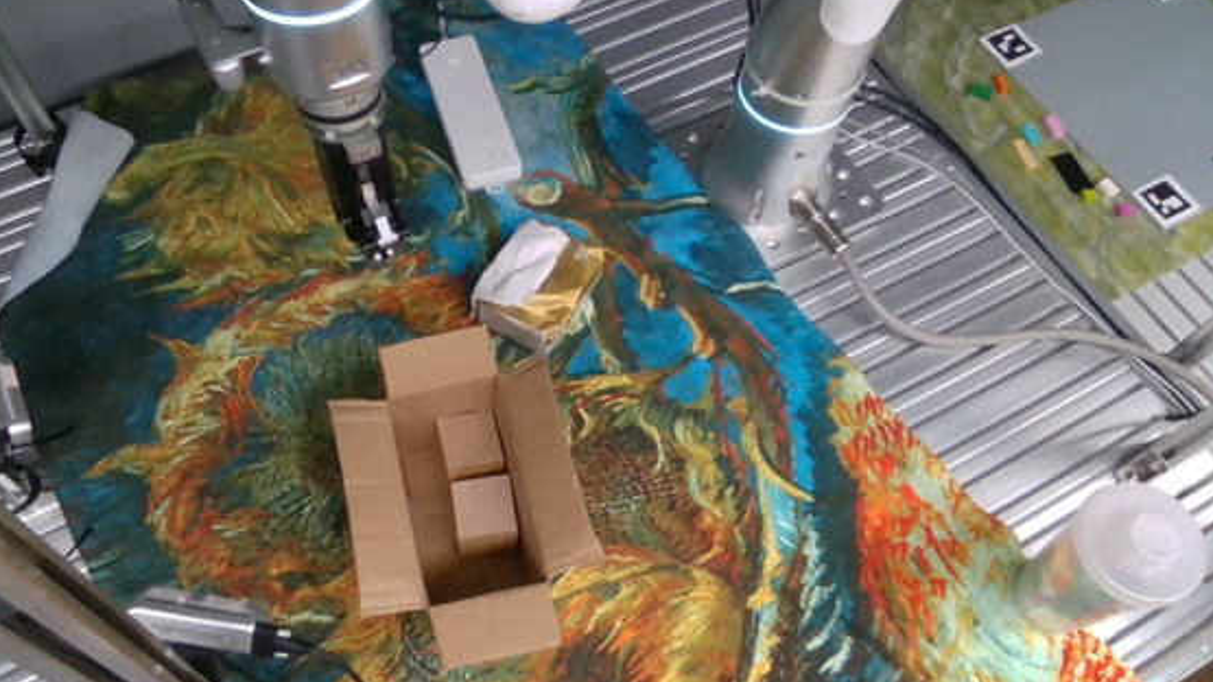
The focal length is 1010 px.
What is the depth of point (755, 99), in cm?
107.5
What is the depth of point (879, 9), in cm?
93.9
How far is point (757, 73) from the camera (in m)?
1.050
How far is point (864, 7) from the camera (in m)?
0.923
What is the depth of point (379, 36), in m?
0.736
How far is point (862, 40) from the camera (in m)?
0.974
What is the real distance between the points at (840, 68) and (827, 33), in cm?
5.5
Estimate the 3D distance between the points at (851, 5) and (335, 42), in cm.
48.4
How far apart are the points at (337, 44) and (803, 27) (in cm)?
48.1
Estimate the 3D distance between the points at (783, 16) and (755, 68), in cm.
7.8
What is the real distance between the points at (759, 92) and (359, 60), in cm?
49.7
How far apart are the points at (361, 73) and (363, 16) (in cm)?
4.6
